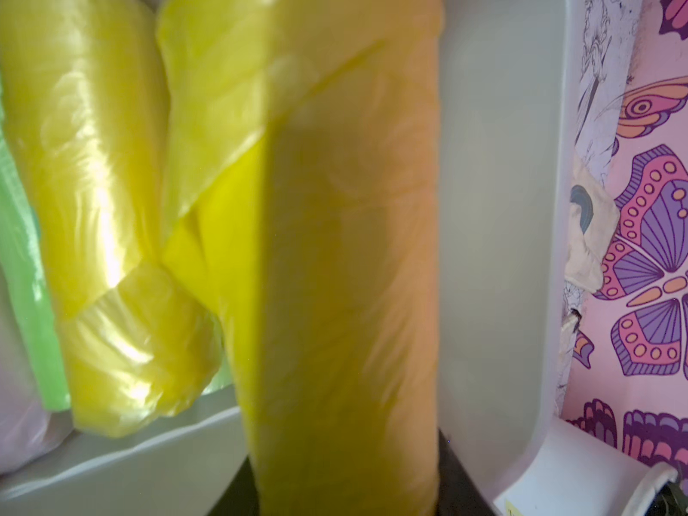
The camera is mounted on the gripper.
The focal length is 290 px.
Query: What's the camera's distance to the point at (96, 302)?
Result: 9.7 centimetres
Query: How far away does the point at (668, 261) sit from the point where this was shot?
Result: 38.1 centimetres
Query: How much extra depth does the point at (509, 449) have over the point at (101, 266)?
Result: 6.6 centimetres
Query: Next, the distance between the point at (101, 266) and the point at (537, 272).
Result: 19.5 centimetres
